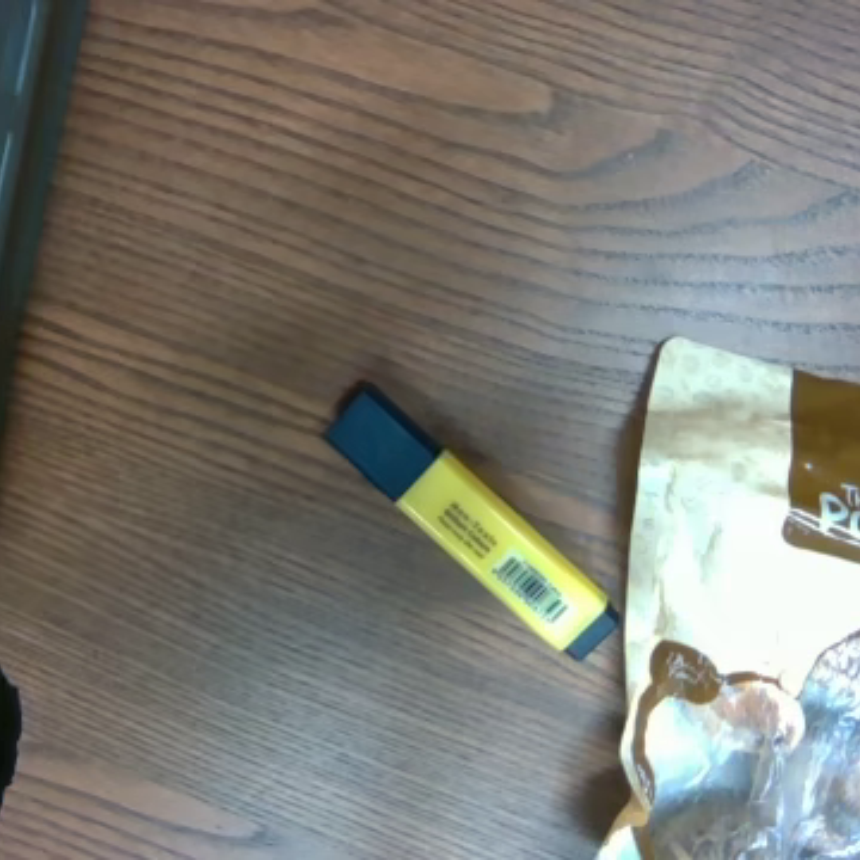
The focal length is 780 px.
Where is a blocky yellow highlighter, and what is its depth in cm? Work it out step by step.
Location: (390, 450)
Edge pixels: (345, 407), (600, 641)
Size in pixels = sqrt((600 - 345)**2 + (641 - 407)**2) = 346 px
True size ~ 11.4 cm
Depth = focal length * true size / size in pixels = 780 * 11.4 / 346 = 25.7 cm
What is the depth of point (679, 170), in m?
0.25
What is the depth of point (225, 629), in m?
0.28
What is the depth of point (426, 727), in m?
0.28
